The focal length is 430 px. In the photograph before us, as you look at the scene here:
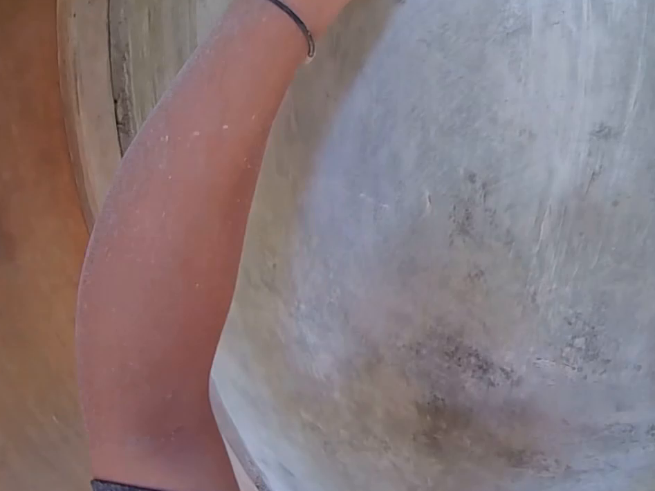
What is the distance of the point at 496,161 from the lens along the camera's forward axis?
0.214 meters

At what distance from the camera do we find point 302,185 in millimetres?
319

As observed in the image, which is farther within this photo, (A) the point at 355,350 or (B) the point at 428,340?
(A) the point at 355,350

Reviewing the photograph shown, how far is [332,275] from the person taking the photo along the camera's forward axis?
1.130ft

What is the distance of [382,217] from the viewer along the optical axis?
283 millimetres

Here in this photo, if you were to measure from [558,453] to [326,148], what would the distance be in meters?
0.303

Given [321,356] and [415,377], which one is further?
[321,356]

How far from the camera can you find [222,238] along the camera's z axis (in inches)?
6.85

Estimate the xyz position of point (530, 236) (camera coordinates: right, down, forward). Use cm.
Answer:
(11.3, -0.4, 22.0)

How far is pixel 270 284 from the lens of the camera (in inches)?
16.03

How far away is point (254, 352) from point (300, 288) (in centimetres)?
16.4

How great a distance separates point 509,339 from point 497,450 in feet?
0.455

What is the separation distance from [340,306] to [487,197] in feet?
0.563

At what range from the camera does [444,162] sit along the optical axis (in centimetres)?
23.6

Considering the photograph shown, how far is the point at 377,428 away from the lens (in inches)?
16.64

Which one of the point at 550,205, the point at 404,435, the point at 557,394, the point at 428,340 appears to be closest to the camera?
the point at 550,205

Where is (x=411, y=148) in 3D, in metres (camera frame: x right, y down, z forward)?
(0.049, -0.057, 0.245)

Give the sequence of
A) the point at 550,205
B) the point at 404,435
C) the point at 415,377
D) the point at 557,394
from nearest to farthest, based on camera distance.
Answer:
the point at 550,205
the point at 557,394
the point at 415,377
the point at 404,435

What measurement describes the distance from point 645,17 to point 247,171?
0.191m

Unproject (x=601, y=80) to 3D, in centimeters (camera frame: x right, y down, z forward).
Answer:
(12.5, -7.7, 15.8)

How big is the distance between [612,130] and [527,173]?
0.052 metres

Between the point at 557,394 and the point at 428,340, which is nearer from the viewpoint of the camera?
the point at 557,394

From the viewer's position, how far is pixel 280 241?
0.368 meters
